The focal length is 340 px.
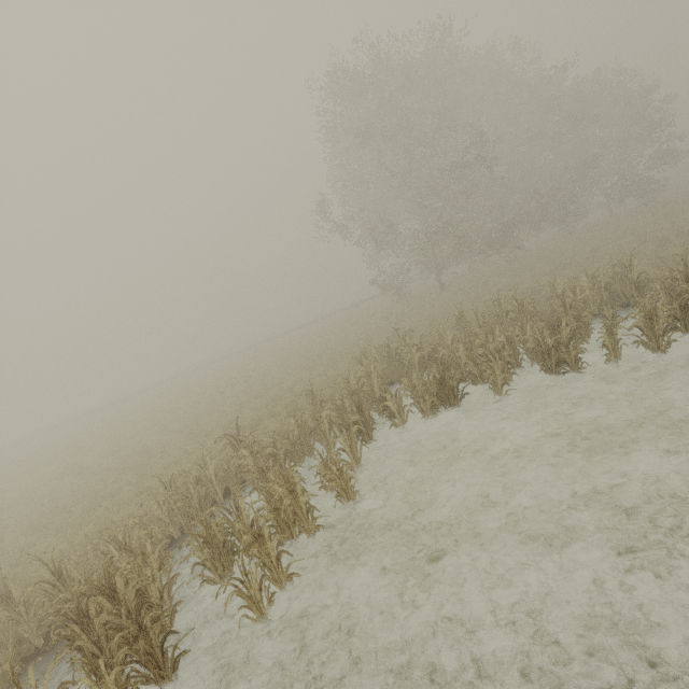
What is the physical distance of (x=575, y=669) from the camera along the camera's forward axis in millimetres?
4004

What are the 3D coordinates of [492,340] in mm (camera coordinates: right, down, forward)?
(4636, -118, 10789)

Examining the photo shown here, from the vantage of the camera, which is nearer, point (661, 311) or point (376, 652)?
point (376, 652)

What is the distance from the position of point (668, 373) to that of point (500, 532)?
20.1 feet

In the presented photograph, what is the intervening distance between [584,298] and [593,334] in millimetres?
1208

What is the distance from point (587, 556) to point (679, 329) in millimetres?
7394

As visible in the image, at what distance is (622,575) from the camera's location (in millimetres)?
4730

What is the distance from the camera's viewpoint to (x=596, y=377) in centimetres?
928

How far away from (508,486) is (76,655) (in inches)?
351

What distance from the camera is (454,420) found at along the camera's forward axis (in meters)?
10.1

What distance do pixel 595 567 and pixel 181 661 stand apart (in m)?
6.74

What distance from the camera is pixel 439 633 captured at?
16.1 ft

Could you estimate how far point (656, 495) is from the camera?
18.5ft

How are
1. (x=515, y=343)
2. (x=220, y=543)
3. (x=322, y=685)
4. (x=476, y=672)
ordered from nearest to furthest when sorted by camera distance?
1. (x=476, y=672)
2. (x=322, y=685)
3. (x=220, y=543)
4. (x=515, y=343)

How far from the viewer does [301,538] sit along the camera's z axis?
7.60 m

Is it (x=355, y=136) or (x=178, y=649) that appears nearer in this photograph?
(x=178, y=649)

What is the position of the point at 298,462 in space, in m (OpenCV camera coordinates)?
(-1.35, 3.48, 10.16)

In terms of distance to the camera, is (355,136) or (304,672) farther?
(355,136)

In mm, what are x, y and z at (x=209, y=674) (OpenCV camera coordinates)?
(-2131, 5204, 5434)

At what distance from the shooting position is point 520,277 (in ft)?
73.7

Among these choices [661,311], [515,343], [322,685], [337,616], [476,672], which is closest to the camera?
[476,672]
